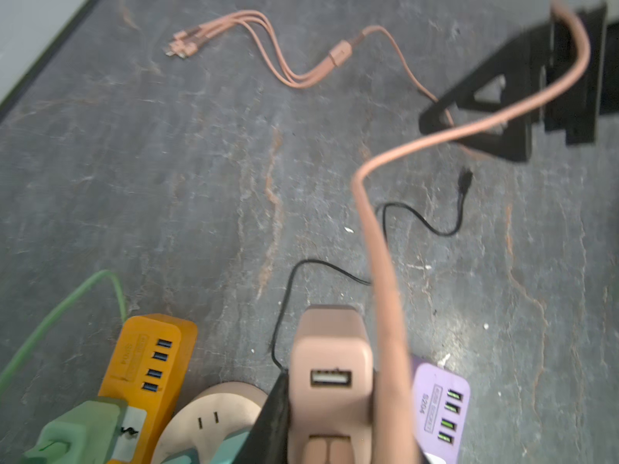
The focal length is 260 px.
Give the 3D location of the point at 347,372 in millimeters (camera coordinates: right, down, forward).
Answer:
(11, 37, 72)

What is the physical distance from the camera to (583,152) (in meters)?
0.281

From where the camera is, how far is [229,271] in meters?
0.264

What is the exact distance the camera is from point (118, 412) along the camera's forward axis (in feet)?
0.658

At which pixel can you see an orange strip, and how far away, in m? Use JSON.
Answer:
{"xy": [151, 362], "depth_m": 0.220}

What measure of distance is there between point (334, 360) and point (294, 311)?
18.7cm

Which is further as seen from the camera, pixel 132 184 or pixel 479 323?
pixel 132 184

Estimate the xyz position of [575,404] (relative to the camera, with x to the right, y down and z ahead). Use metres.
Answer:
(0.257, 0.155, 0.226)

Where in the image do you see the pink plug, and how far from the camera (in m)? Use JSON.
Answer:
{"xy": [330, 373], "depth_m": 0.072}

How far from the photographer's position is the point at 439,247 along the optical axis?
0.861 feet

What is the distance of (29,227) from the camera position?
279 mm

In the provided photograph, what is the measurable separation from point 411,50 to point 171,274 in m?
0.366

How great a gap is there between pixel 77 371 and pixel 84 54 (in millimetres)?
320

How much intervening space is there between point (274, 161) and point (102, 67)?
22.4 centimetres

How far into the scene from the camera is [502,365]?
23.5 cm

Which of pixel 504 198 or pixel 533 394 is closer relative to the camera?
pixel 533 394

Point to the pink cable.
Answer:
[380,281]

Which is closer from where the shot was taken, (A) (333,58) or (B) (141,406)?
(B) (141,406)

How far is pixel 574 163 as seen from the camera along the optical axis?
0.279m

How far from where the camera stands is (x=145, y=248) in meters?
0.271
